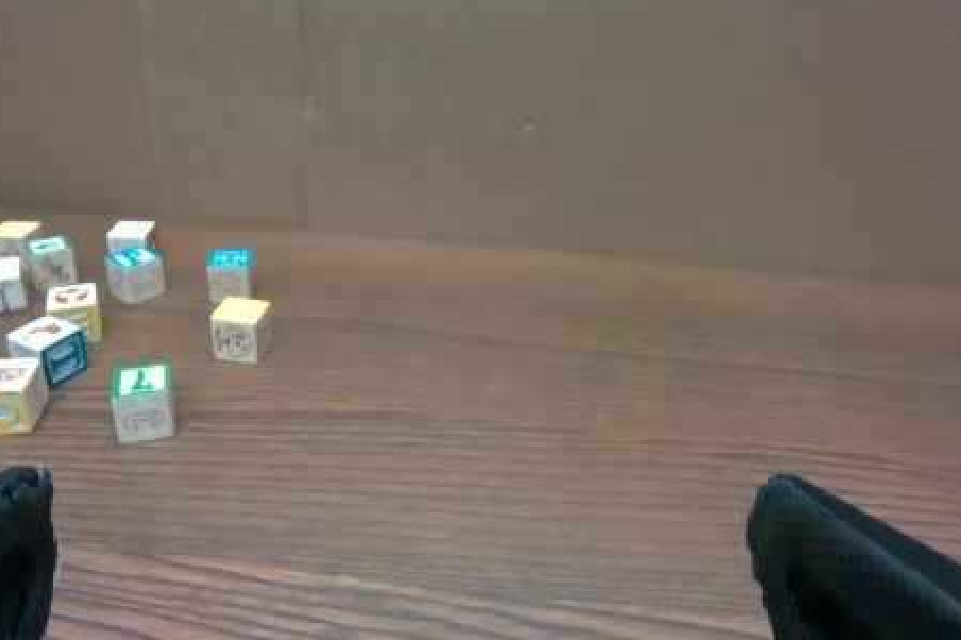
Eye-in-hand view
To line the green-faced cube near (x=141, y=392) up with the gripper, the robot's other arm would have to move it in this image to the right.
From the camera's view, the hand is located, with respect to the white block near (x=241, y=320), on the right.
